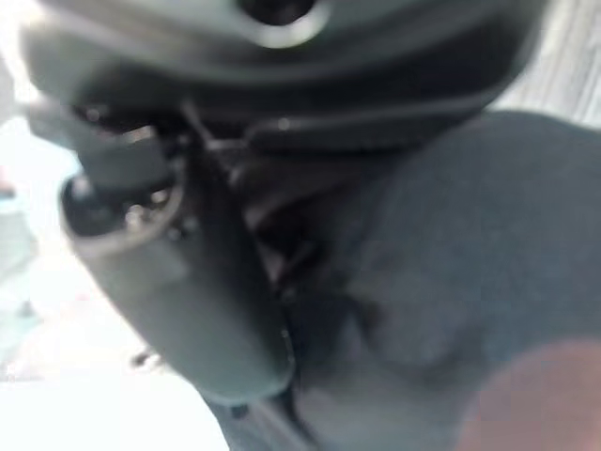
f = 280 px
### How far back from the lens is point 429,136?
6 centimetres

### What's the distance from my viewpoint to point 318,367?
7 centimetres

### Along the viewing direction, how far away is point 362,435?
7 centimetres

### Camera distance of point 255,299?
7 centimetres

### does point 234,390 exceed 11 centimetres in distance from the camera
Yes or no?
no

